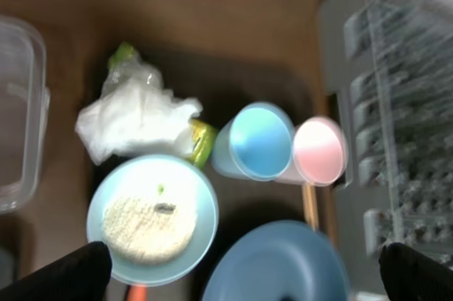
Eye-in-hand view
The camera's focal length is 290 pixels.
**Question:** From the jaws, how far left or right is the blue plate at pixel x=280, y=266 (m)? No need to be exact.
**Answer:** right: 0.04

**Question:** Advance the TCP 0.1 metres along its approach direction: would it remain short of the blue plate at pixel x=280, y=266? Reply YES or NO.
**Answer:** YES

